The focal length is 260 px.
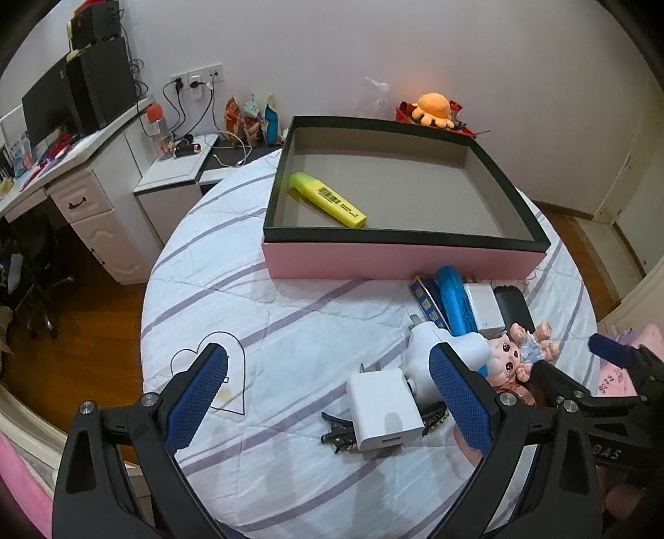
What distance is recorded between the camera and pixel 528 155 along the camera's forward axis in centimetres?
115.7

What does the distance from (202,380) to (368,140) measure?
371mm

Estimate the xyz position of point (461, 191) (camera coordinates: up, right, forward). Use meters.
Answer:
(0.116, 0.193, 0.316)

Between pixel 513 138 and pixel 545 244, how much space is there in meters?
1.49

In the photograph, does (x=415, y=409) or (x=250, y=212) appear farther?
(x=250, y=212)

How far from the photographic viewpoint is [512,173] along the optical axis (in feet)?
4.25

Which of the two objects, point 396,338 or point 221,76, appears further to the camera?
point 221,76

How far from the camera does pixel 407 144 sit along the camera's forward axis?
0.34 metres

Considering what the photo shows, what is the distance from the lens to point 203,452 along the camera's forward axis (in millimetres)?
134

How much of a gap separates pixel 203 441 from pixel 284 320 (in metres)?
0.12

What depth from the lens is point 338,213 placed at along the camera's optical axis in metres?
0.26

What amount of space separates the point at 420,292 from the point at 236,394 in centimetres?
17.2

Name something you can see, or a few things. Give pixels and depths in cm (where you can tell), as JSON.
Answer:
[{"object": "white desk", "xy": [83, 199]}, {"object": "black hair clip", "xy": [338, 431], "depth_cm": 14.9}, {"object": "yellow highlighter", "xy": [328, 200], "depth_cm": 26.3}, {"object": "pink box", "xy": [399, 259], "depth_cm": 20.7}, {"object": "white charger", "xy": [384, 409], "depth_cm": 13.8}]

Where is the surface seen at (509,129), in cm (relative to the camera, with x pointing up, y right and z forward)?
(83.9, 107.1, 102.3)

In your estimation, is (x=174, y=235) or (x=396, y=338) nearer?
(x=396, y=338)

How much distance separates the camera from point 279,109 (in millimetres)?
967

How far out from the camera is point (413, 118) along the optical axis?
91.1cm

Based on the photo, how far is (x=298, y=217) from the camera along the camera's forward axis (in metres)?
0.27
